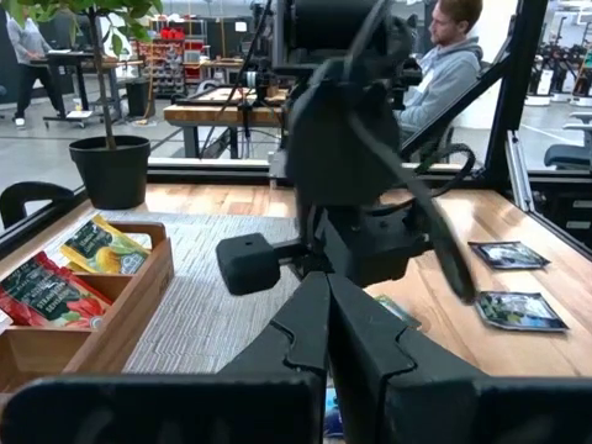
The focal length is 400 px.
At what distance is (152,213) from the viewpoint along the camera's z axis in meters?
0.616

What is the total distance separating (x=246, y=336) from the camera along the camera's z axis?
35.6 centimetres

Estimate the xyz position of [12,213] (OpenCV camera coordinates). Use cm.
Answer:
(-42.7, -1.2, 59.7)

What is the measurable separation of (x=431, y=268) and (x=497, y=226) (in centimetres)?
19.2

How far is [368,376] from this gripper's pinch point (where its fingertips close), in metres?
0.042

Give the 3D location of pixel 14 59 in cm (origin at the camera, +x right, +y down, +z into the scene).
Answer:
(-327.9, -188.6, 460.7)

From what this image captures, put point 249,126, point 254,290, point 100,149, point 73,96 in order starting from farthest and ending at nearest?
point 73,96 > point 249,126 > point 100,149 > point 254,290

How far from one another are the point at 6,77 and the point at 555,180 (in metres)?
5.672

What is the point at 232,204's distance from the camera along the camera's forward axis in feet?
2.163

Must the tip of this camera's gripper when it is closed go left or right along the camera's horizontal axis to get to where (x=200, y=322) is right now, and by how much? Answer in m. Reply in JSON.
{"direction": "left", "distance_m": 0.100}

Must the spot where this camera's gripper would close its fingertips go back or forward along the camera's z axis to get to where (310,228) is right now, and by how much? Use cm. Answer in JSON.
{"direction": "forward", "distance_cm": 18.7}

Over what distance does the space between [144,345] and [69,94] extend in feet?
18.982

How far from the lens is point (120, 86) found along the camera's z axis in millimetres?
4411

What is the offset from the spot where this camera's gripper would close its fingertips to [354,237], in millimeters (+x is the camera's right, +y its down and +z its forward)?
(27, -10, 145)

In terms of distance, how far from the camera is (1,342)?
0.919 feet

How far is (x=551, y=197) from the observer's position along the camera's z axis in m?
0.750

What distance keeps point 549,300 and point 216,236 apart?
0.403 metres

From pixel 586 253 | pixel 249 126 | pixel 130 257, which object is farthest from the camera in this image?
pixel 249 126

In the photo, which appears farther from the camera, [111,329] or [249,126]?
[249,126]

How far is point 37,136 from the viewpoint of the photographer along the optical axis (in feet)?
15.771

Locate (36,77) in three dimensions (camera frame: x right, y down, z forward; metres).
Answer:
(-3.040, -1.696, 4.639)

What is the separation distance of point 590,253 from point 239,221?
0.471 meters

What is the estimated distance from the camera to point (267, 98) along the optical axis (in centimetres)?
164.3

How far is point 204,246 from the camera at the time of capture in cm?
51.9

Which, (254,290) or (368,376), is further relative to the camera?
(254,290)

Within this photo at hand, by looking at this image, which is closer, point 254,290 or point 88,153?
point 254,290

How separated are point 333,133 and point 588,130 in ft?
11.002
